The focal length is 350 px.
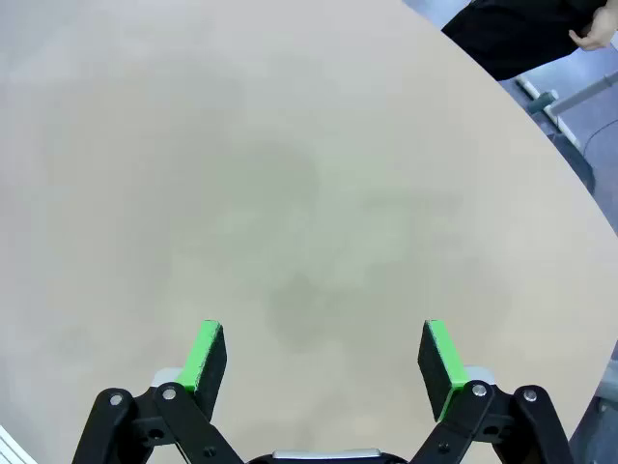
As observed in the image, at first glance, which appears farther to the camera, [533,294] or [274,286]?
[533,294]

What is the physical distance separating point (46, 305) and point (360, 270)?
0.853 ft

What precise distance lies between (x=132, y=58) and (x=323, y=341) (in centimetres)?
29.5

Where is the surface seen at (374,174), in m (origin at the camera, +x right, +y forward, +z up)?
(0.052, 0.283, 0.053)

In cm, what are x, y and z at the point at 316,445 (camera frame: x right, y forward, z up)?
(0.5, 24.9, -16.6)

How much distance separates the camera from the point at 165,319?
242 millimetres

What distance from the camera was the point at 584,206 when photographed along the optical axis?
0.331 metres

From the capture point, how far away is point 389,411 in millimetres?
262

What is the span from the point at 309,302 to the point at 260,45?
226mm

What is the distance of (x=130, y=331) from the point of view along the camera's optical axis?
0.236 metres

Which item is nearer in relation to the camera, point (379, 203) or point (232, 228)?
point (232, 228)

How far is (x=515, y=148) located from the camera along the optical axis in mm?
317

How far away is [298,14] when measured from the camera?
11.44 inches

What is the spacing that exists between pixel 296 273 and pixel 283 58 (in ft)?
0.612

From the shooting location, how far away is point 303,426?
249mm

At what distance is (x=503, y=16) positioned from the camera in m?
0.599

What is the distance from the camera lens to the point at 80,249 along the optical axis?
0.235 metres

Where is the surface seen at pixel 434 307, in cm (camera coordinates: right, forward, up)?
(10.4, 27.9, -5.8)

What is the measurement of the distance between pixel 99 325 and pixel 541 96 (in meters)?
1.852

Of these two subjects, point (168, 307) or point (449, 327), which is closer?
point (168, 307)

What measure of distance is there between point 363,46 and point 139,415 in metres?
0.332
